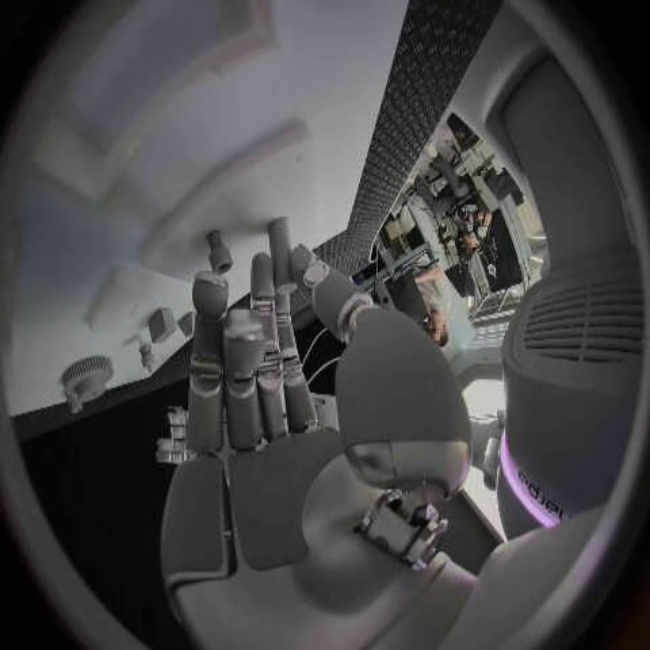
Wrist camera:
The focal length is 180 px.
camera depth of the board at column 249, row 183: 8.4 cm
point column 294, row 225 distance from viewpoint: 15.4 cm
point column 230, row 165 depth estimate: 6.9 cm
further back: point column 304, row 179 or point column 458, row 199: point column 458, row 199
